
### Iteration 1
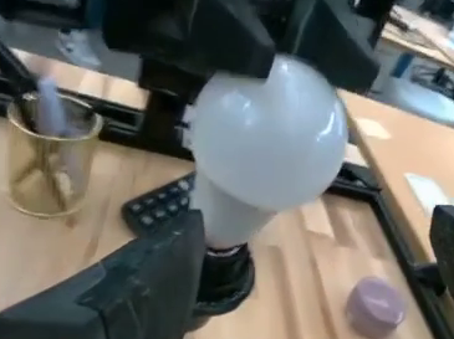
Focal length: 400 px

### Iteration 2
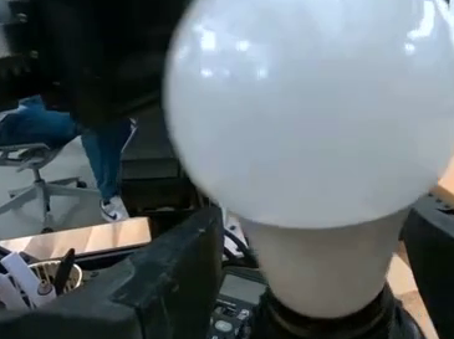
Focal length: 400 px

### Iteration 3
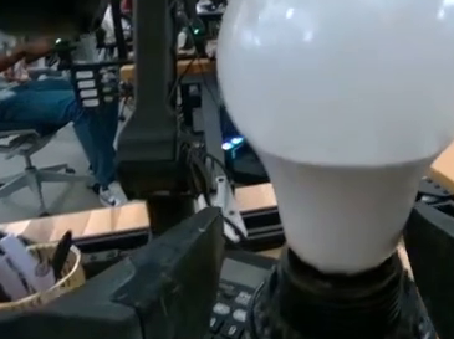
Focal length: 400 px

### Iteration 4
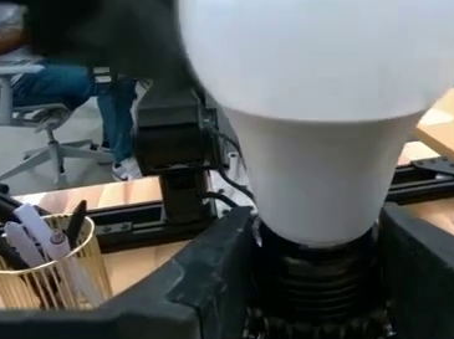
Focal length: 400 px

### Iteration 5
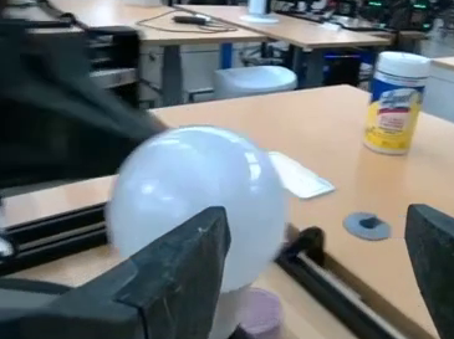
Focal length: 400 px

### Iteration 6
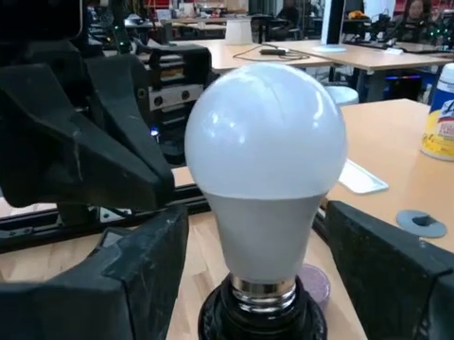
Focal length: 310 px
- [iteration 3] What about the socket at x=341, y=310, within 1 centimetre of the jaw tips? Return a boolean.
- false
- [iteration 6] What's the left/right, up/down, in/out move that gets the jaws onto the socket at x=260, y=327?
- right by 0.1 centimetres, then down by 3.9 centimetres, then back by 1.2 centimetres
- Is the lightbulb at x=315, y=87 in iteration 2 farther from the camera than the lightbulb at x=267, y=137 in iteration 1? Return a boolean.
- false
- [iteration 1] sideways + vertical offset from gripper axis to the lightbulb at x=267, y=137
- left by 1.3 centimetres, then up by 1.7 centimetres
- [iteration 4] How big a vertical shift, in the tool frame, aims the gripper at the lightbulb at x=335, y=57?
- up by 4.9 centimetres
